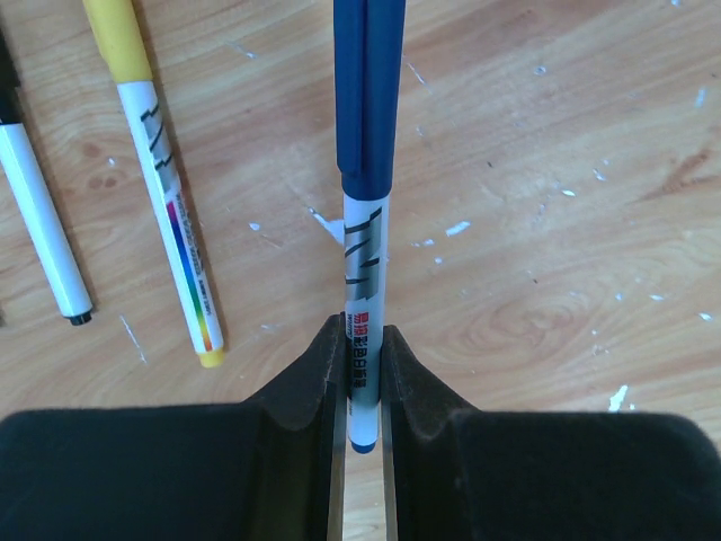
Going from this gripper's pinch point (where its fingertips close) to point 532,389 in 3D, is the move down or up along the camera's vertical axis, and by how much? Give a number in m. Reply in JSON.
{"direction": "down", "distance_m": 0.028}

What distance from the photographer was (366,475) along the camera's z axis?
197mm

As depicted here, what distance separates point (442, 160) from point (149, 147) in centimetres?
9.2

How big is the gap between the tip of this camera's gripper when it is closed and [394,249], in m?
0.03

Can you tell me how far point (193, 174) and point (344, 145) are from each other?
0.08 meters

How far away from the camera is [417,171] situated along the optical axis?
144mm

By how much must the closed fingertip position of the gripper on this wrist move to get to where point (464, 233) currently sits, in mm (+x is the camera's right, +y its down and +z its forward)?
(34, -33, 3)

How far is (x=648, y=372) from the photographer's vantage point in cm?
17.2

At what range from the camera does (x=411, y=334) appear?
168 millimetres

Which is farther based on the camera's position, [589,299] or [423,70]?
[589,299]

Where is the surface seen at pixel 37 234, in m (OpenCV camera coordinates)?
(-0.111, -0.013, 0.147)

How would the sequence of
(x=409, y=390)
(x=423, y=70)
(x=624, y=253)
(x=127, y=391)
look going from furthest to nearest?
1. (x=127, y=391)
2. (x=624, y=253)
3. (x=423, y=70)
4. (x=409, y=390)

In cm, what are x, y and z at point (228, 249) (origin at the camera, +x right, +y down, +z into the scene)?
(-5.0, -0.9, 15.7)

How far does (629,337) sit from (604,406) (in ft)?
0.11

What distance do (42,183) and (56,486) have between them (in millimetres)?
149

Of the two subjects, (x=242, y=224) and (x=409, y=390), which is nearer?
(x=409, y=390)

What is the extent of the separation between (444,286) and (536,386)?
0.06 metres

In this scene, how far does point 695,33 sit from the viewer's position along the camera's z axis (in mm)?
126

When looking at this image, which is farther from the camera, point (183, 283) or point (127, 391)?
point (127, 391)

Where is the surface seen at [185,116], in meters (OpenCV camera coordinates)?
(-0.058, -0.050, 0.140)

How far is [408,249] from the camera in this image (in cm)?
15.5

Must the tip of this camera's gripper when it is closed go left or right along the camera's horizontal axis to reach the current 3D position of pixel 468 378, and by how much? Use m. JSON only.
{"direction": "right", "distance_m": 0.041}

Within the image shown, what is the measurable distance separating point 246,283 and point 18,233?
83mm

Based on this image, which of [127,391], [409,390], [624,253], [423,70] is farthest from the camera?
[127,391]

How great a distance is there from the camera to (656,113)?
0.14m

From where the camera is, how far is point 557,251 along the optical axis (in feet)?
0.50

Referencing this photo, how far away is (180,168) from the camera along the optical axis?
146 millimetres
